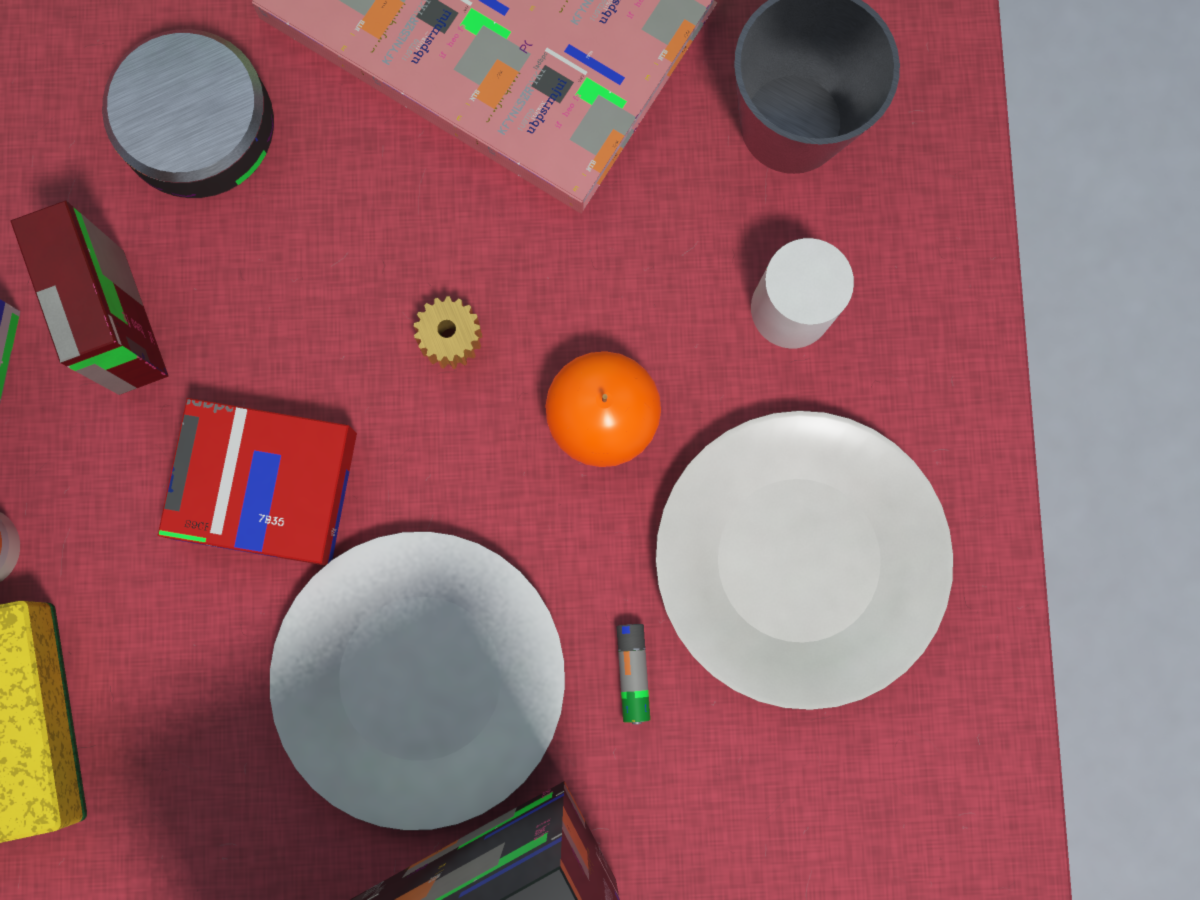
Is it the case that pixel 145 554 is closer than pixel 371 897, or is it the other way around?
pixel 371 897

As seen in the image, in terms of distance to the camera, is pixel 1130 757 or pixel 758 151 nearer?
pixel 758 151

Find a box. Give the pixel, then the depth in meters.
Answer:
[89,299], 0.657 meters

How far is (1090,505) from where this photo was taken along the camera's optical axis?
1.356m

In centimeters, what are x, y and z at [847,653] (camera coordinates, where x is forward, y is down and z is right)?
(71.9, 10.6, 12.9)

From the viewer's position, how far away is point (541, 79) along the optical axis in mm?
748

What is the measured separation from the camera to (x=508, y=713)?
71.3 centimetres

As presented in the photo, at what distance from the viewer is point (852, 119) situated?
0.744 meters

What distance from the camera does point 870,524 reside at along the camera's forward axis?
2.411 ft

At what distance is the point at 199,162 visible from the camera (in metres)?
0.722

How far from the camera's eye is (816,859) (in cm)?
71.4

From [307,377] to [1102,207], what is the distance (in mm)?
957

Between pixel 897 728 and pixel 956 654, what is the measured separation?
50 millimetres

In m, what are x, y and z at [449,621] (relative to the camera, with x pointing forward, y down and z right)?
(0.723, 0.090, -0.079)

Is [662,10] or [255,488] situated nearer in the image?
[255,488]

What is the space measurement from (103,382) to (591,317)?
25.7 centimetres

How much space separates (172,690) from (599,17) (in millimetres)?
426

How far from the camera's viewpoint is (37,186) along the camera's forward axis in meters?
0.755
